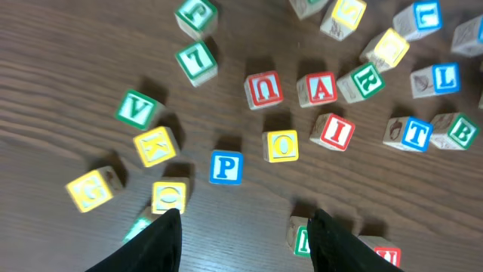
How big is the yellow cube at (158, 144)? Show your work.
Actual size: about 3.4 cm
Edges: (138, 153), (173, 139)
Size in the image = sqrt((173 - 138)^2 + (153 - 139)^2) = 38 px
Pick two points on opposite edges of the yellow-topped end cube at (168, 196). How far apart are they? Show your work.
Actual size: about 3.1 cm
Edges: (152, 196), (186, 196)
Size in the image = 186 - 152 = 34 px
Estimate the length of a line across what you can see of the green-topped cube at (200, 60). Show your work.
Actual size: about 3.1 cm
Edges: (184, 71), (211, 54)
Size in the image = sqrt((211 - 184)^2 + (71 - 54)^2) = 32 px
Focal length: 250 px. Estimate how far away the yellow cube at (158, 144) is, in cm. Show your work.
Depth = focal length * actual size / size in the image = 250 * 3.4 / 38 = 22.4 cm
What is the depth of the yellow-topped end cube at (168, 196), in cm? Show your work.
Depth = focal length * actual size / size in the image = 250 * 3.1 / 34 = 22.8 cm
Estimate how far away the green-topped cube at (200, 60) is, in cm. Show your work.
Depth = focal length * actual size / size in the image = 250 * 3.1 / 32 = 24.2 cm
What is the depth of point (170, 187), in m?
0.227
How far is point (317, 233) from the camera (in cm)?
8.5
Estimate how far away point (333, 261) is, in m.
0.072
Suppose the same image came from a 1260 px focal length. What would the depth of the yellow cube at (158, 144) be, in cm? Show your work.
Depth = focal length * actual size / size in the image = 1260 * 3.4 / 38 = 112.7 cm
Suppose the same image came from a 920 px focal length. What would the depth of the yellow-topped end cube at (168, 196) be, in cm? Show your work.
Depth = focal length * actual size / size in the image = 920 * 3.1 / 34 = 83.9 cm
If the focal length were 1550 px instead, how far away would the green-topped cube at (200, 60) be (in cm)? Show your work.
Depth = focal length * actual size / size in the image = 1550 * 3.1 / 32 = 150.2 cm
